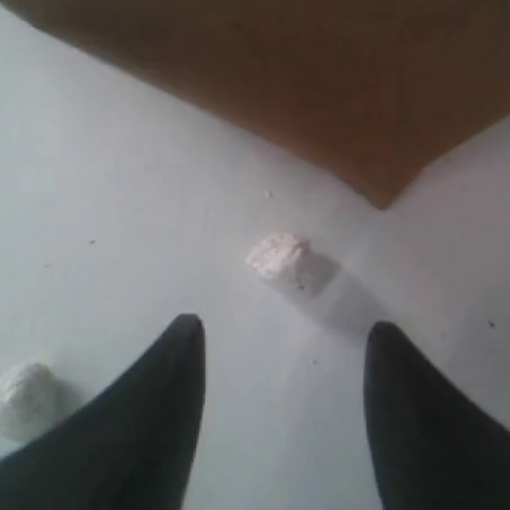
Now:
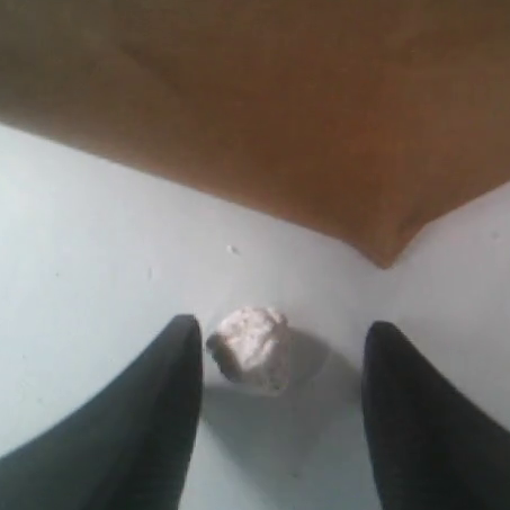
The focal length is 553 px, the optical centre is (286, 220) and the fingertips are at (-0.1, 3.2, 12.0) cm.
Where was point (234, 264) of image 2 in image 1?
[269, 205]
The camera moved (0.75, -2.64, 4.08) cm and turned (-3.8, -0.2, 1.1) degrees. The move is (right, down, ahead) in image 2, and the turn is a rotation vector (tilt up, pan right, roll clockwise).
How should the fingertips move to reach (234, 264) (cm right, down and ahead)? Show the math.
Match in image 1: (269, 205)
Lens distortion: small
With the camera's turn undone = (269, 205) rotated by (3.8, 0.2, -1.1) degrees = (270, 168)
Shift in y = 168 − 264 = -96 px
Pixels from centre = 168 − 220 = -52 px
Depth = (focal length × move down − pixels from centre × move ahead) / shift = (553 × (-2.64) − (-52) × 4.08) / (-96) = (-1459.92 − (-212.16)) / (-96) = -1247.76 / (-96) = 13.0 cm
Right of the camera = (x − centre x) × depth / focal length = (234 − 286) × 13.0 / 553 = -1.2 cm
Down from the camera = (y − centre y) × depth / focal length = (264 − 220) × 13.0 / 553 = 1.0 cm
From the fingertips = (right, down, depth) − fingertips = (-1.2, 1.0, 13.0) − (-0.1, 3.2, 12.0) = (-1.1, -2.2, 1.0) cm
Between the fingers? no
